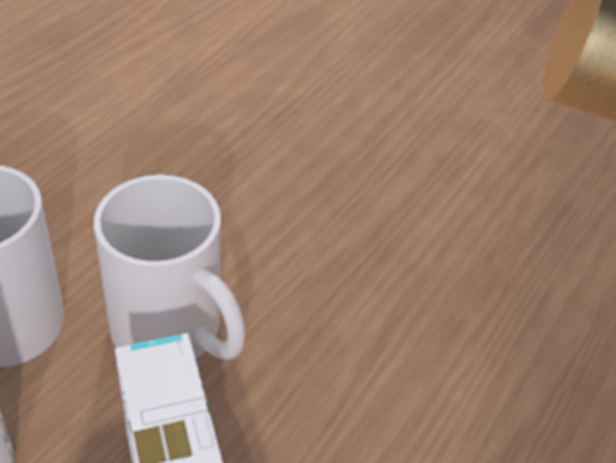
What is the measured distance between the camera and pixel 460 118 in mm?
721

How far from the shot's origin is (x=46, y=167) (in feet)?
2.099

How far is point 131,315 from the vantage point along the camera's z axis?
49.0 cm

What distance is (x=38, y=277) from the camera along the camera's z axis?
485 millimetres

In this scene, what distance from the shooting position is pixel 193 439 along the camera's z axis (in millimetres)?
397

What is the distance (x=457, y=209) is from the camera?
0.644 meters

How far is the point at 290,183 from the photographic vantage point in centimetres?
64.9

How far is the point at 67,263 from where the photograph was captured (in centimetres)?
57.7

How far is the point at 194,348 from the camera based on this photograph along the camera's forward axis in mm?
524
